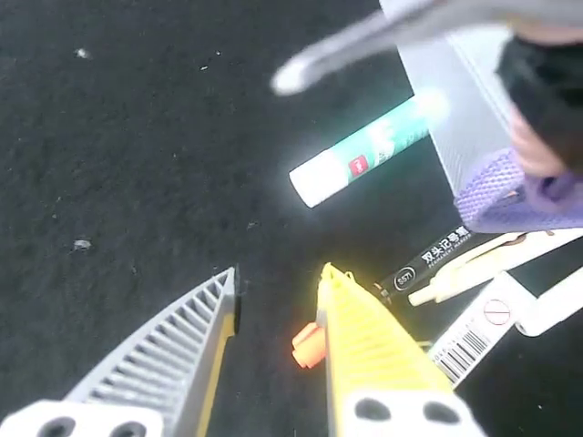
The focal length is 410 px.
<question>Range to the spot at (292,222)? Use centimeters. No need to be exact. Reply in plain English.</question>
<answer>Depth: 21 cm.</answer>
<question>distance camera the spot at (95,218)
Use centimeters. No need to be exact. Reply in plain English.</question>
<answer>Roughly 22 cm.</answer>
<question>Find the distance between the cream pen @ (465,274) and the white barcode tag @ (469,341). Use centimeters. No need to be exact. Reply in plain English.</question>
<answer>I'd say 3 cm.</answer>
